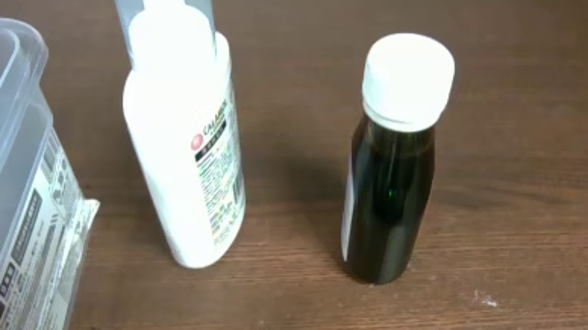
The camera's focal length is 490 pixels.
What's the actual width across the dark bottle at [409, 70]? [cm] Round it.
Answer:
3
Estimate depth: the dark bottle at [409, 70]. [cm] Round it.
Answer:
16
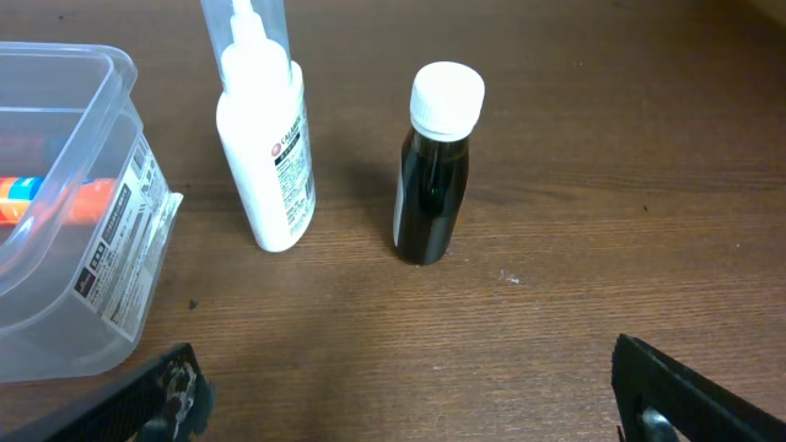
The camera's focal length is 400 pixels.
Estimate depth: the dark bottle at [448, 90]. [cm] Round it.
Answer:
16
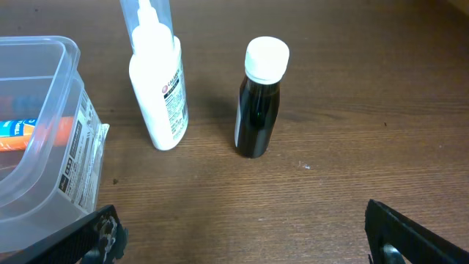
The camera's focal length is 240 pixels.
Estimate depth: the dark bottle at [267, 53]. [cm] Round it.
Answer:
16
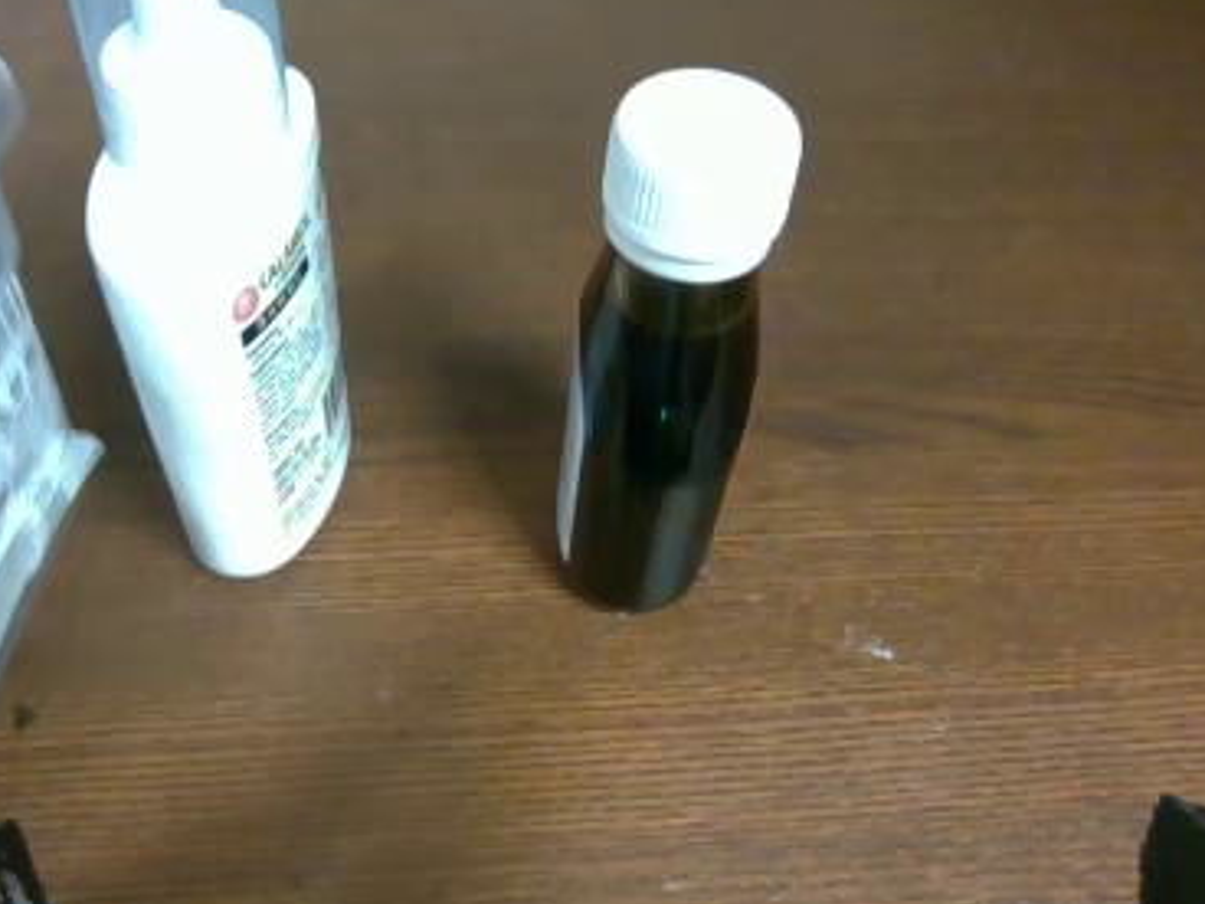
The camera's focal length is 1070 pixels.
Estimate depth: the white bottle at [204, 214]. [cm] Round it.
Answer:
17
